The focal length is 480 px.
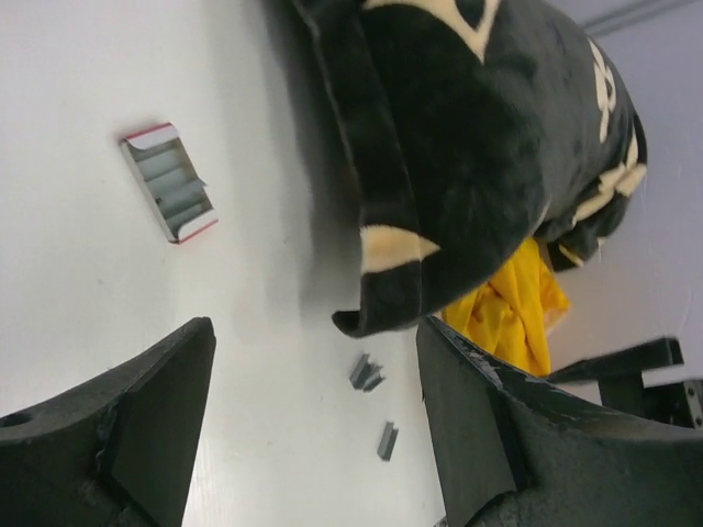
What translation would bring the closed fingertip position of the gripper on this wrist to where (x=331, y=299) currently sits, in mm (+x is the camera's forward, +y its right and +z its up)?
(286, -8, -14)

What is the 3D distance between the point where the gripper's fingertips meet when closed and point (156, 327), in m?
0.17

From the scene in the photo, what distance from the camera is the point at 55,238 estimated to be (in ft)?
0.78

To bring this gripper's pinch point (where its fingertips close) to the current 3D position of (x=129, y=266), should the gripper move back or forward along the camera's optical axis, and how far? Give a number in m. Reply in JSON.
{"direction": "forward", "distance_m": 0.122}

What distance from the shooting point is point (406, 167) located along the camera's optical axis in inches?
14.43

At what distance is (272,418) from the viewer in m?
0.35

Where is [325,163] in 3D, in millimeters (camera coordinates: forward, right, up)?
(458, -26, 97)

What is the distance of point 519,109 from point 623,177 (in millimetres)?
397

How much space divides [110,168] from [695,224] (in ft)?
2.66

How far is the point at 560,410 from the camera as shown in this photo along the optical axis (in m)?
0.08

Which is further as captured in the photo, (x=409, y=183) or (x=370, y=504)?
(x=370, y=504)

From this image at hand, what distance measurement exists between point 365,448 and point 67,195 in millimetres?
334

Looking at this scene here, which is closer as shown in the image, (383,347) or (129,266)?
(129,266)

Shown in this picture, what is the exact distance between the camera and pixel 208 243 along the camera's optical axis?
1.059ft

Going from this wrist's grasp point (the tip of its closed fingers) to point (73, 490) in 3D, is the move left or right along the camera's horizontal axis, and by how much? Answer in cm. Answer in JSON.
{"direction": "left", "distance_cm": 2.6}

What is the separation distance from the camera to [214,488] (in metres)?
0.30

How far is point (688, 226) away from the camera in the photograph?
2.453 feet

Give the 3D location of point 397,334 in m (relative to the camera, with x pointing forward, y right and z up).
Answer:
(0.527, 0.049, -0.078)

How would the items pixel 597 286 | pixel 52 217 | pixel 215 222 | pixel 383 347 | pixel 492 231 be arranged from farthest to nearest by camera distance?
pixel 597 286 → pixel 383 347 → pixel 492 231 → pixel 215 222 → pixel 52 217

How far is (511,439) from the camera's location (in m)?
0.08

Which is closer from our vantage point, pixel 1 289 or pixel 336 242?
pixel 1 289

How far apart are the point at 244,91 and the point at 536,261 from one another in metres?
0.60

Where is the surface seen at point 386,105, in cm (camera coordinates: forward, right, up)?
(36.8, 2.6, 12.1)

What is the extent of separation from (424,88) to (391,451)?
338mm

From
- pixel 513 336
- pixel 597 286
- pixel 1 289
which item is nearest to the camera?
pixel 1 289

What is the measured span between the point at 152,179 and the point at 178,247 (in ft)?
0.15

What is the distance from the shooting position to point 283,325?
0.38 m
